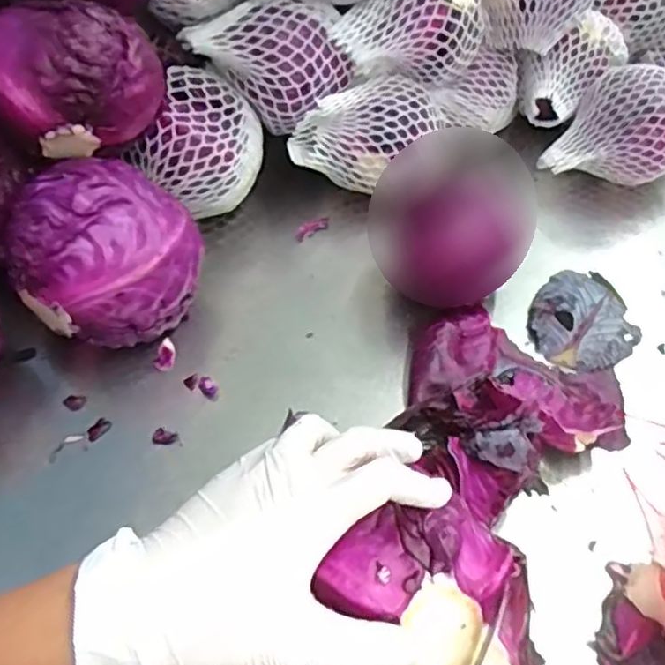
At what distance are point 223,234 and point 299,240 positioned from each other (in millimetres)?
77

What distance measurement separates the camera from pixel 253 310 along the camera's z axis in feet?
1.829

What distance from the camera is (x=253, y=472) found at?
0.310 m

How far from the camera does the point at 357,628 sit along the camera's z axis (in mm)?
273

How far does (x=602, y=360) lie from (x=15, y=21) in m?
0.501

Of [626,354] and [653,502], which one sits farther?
[626,354]

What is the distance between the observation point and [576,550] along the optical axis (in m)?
0.439

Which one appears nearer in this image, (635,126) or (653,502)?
(653,502)

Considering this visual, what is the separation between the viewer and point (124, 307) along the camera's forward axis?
0.472 meters

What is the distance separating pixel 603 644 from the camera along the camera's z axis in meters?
0.404

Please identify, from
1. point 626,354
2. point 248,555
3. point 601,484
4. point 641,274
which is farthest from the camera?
point 641,274

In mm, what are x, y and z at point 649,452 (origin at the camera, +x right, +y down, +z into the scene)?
(236, 89, 470)

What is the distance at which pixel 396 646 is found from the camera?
0.896 ft

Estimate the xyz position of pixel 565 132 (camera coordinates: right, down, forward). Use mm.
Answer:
(248, -213, 648)

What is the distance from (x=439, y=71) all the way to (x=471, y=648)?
0.503 m

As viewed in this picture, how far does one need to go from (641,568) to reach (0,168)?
21.03 inches

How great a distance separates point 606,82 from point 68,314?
21.50 inches

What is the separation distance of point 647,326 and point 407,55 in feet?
1.069

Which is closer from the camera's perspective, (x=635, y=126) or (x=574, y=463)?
(x=574, y=463)

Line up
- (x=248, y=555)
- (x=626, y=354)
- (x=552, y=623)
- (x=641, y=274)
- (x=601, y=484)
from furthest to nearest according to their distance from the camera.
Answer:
(x=641, y=274) → (x=626, y=354) → (x=601, y=484) → (x=552, y=623) → (x=248, y=555)

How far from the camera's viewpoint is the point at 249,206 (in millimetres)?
628

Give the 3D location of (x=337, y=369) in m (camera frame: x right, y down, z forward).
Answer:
(0.005, 0.028, 0.513)

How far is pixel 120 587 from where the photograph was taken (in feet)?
0.897
